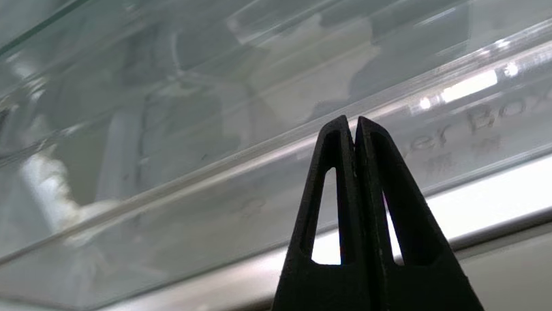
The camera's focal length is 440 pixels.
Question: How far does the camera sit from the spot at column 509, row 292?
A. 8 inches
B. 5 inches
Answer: A. 8 inches

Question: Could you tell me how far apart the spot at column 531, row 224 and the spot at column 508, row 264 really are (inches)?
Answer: 1 inch.

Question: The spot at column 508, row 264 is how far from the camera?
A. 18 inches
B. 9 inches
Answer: B. 9 inches

